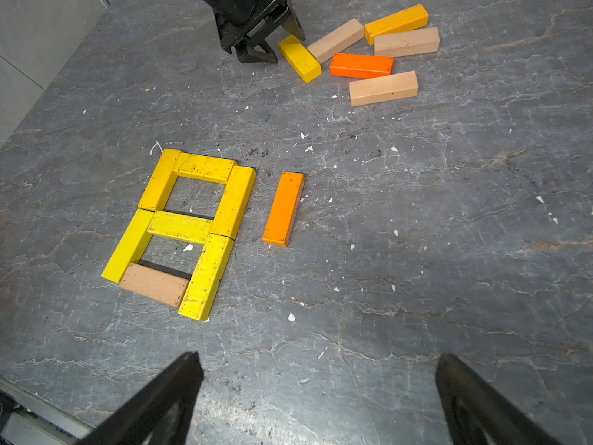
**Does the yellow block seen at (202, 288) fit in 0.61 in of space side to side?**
No

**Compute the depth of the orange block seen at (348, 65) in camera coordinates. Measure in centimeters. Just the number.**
36.6

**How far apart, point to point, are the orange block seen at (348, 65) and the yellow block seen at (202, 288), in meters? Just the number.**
0.343

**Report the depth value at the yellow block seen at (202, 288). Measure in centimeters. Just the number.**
27.9

